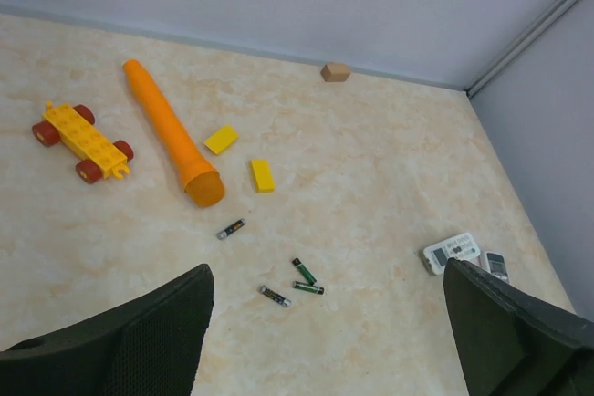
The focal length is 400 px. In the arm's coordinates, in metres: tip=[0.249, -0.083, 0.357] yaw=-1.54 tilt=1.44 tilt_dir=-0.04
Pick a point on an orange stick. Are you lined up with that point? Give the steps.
Orange stick: at (200, 177)
Spot straight below the gripper: (183, 391)
Gap right in the image ≈ -0.034 m (measured in the arm's xy plane; from this camera angle, the point appears right of the landing spot)
Gap up in the image ≈ 0.235 m
Image right, in the arm's axes = (cos(yaw), sin(yaw)) = (cos(-1.54), sin(-1.54)) = (0.031, -1.000)
Image up, in the arm's axes = (-sin(yaw), cos(yaw)) = (1.000, 0.031)
Move = gap right · image right + gap up · image up = -0.034 · (0.031, -1.000) + 0.235 · (1.000, 0.031) = (0.234, 0.041) m
Goal = tip + move = (0.249, -0.083) + (0.234, 0.041) = (0.483, -0.042) m
Distance to move = √(0.234² + 0.041²) = 0.238 m
Lined up (within 0.02 m)? 0.238 ≥ 0.02, so no
